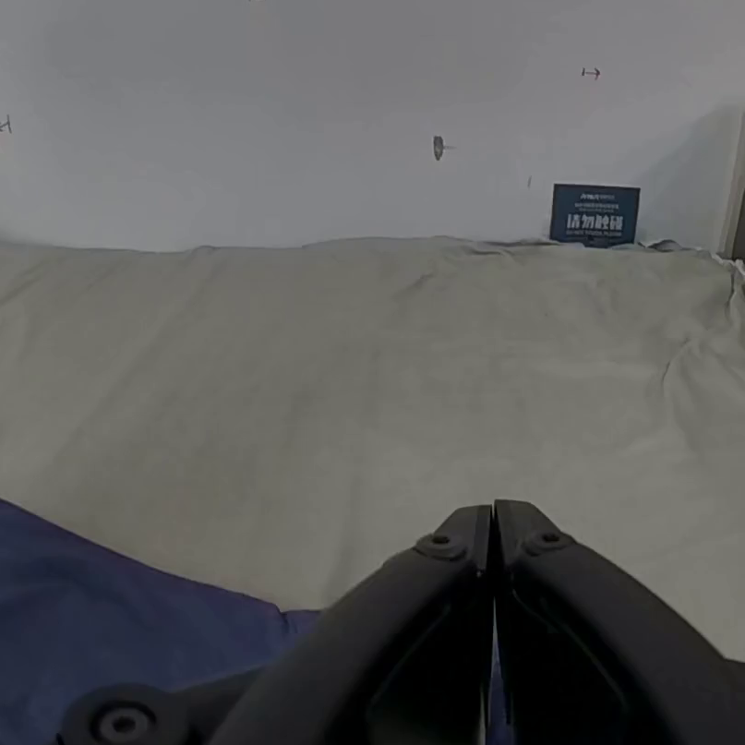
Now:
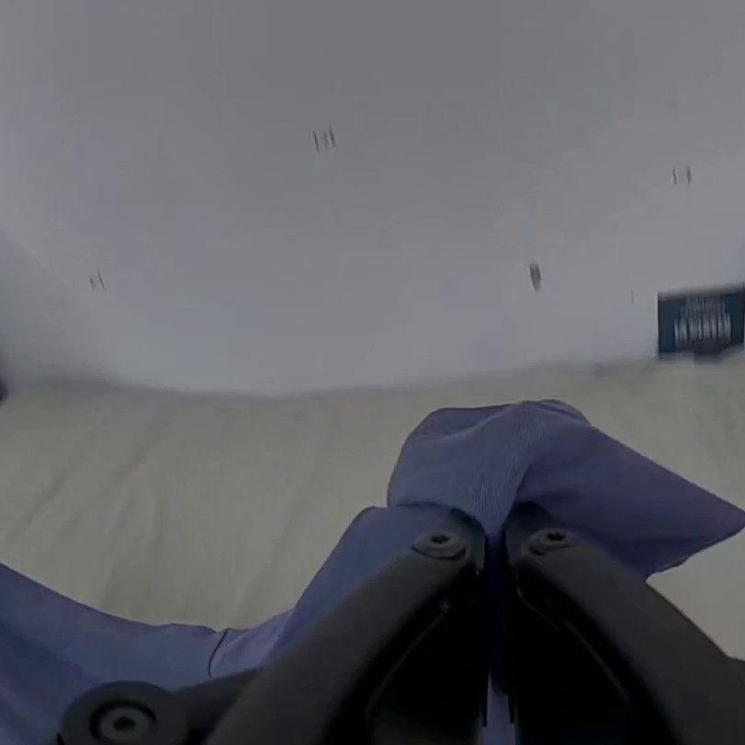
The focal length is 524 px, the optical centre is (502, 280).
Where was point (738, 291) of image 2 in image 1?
[632, 191]
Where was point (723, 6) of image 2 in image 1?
out of view
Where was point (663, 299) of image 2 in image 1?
[559, 188]
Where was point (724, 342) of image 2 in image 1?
[614, 236]
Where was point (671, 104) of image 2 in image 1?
[589, 4]
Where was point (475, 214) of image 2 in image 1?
[389, 78]
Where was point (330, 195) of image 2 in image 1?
[251, 44]
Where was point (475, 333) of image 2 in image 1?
[372, 199]
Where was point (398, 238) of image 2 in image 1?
[310, 93]
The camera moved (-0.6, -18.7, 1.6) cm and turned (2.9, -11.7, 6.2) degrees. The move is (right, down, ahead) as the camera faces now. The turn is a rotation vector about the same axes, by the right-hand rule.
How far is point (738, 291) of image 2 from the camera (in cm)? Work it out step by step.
Match in image 1: (632, 191)
Lens distortion: too large to triangulate
Estimated depth: about 94.5 cm
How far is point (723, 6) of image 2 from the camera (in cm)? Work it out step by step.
Match in image 1: out of view, so can't triangulate
Estimated depth: about 76.8 cm
